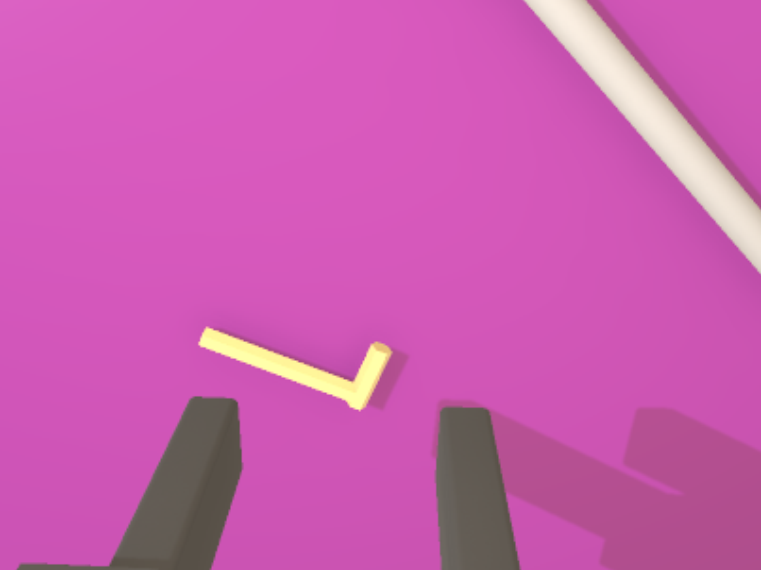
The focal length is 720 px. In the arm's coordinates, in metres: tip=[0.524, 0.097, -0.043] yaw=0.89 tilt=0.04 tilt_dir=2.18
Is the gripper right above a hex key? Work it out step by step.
Hex key: pixel (304, 372)
Spot straight below the gripper: (350, 344)
Gap right in the picture ≈ -0.012 m
Gap up in the picture ≈ -0.007 m
Picture right, in the arm's axes = (cos(yaw), sin(yaw)) = (cos(0.89), sin(0.89)) = (0.629, 0.777)
Picture up, in the arm's axes = (-sin(yaw), cos(yaw)) = (-0.777, 0.629)
Move = gap right × picture right + gap up × picture up = -0.012 × (0.629, 0.777) + (-0.007) × (-0.777, 0.629) = (-0.002, -0.014) m
Goal = tip + move = (0.524, 0.097) + (-0.002, -0.014) = (0.522, 0.083) m
Distance to move = √((-0.002)² + (-0.014)²) = 0.014 m
Lined up (within 0.02 m)? 0.014 < 0.02, so yes
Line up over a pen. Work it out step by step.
Pen: pixel (627, 85)
Spot straight below the gripper: (350, 344)
Gap right in the picture ≈ 0.063 m
Gap up in the picture ≈ 0.073 m
Picture right, in the arm's axes = (cos(yaw), sin(yaw)) = (cos(0.89), sin(0.89)) = (0.629, 0.777)
Picture up, in the arm's axes = (-sin(yaw), cos(yaw)) = (-0.777, 0.629)
Move = gap right × picture right + gap up × picture up = 0.063 × (0.629, 0.777) + 0.073 × (-0.777, 0.629) = (-0.017, 0.095) m
Goal = tip + move = (0.524, 0.097) + (-0.017, 0.095) = (0.507, 0.192) m
Distance to move = √((-0.017)² + 0.095²) = 0.097 m
Lined up already (within 0.02 m)? 0.097 ≥ 0.02, so no
